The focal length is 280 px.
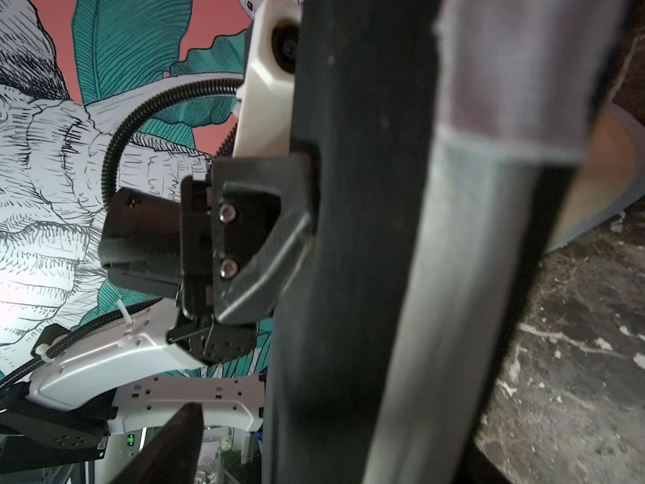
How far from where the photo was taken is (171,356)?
250mm

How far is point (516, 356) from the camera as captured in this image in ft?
0.762

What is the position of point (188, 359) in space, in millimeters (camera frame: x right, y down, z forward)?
(-124, 100, 251)

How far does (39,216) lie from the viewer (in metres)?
0.519

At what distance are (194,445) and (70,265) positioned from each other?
0.672 meters

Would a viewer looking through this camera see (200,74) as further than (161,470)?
Yes

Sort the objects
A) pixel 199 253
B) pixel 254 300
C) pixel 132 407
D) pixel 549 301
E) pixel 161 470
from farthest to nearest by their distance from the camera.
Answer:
1. pixel 132 407
2. pixel 549 301
3. pixel 199 253
4. pixel 254 300
5. pixel 161 470

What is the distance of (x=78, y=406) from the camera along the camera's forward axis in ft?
0.943

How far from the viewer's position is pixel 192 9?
52.1 centimetres

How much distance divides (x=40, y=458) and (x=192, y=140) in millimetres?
507

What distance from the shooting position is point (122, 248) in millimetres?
174

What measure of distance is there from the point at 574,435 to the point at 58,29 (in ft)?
2.667

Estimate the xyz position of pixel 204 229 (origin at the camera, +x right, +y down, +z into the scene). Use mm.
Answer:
(-58, -6, 135)

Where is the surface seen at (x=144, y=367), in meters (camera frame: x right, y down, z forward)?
(-0.173, 0.114, 0.262)

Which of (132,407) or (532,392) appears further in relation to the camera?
(132,407)

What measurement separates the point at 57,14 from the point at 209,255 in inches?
24.67

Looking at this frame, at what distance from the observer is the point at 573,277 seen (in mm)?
205

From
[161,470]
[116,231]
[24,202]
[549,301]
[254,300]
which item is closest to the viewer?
[161,470]

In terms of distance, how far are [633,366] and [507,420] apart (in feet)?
0.309

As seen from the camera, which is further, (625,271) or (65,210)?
(65,210)

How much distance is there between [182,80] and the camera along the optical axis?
0.540 m

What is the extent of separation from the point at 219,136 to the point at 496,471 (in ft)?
2.074

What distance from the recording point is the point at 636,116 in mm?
186
